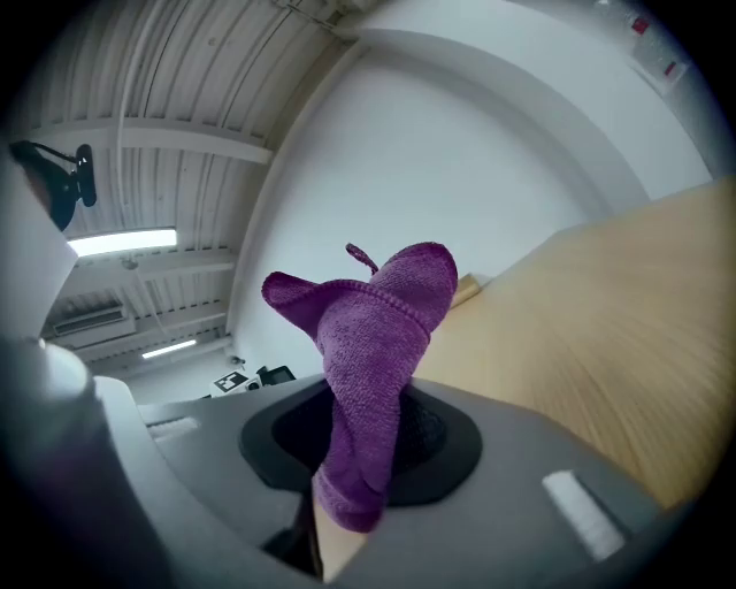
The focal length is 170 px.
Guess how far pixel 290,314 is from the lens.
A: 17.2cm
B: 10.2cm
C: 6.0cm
B

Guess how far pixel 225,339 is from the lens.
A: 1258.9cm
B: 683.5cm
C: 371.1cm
C

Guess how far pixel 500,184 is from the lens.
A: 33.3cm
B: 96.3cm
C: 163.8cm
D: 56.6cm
D

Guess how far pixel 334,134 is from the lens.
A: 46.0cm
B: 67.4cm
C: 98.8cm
C

